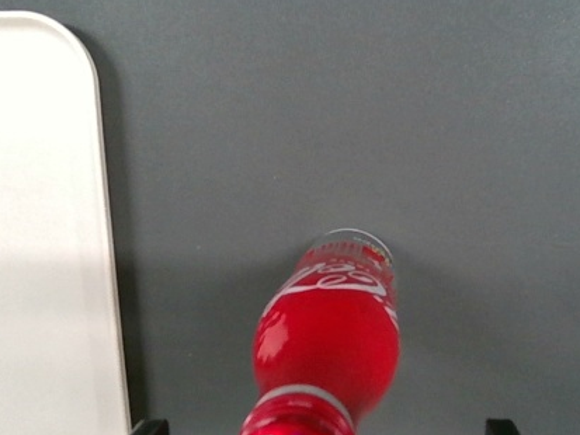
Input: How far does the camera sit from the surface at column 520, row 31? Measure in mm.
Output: Estimated at 267 millimetres.
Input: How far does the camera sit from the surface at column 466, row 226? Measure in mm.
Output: Estimated at 284 millimetres.
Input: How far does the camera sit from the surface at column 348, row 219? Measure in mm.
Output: Estimated at 293 millimetres.
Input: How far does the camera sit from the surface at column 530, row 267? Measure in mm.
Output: Estimated at 282 millimetres.
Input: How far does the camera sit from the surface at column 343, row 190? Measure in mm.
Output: Estimated at 291 millimetres.
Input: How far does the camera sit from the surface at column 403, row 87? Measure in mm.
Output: Estimated at 280 millimetres.
